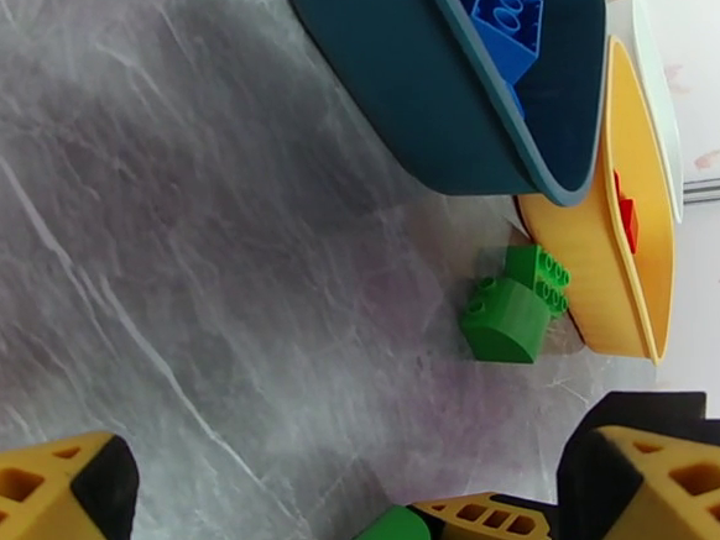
1. What's the fingertip-to-target distance if the target is the studs-up green brick at <505, 320>? In millimeters, please. A rough figure will do. Digits only.
155
2. How far does the yellow tub at <619, 291> sit from the gripper fingertips? In millimeters, please. A rough figure will do. Digits only.
253
